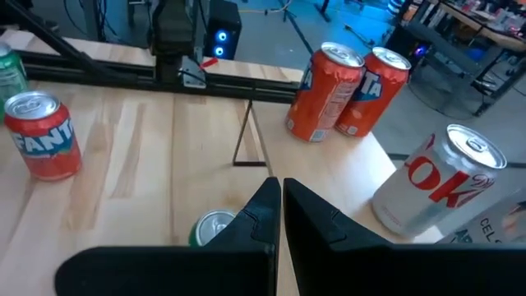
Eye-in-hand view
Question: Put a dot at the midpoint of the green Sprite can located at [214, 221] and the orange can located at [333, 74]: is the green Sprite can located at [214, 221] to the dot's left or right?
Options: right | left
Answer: left

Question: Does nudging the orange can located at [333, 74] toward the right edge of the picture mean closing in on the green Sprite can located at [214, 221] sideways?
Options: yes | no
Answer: no

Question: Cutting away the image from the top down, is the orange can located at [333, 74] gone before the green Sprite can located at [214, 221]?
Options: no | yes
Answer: yes

